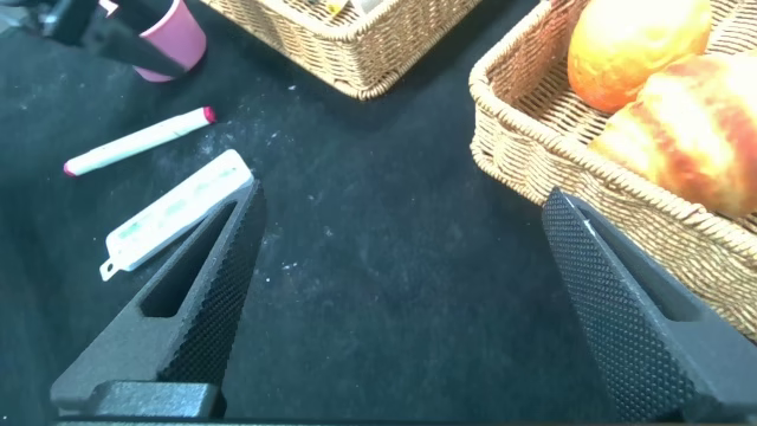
I'd like the real length of the case @ (178,213), please. I need it in millimeters.

147 millimetres.

Pick the nearer of the marker @ (135,141) and the case @ (178,213).

The case.

How far is the cup @ (172,43) to the marker @ (135,141)? I need it in millimeters.

105 millimetres.

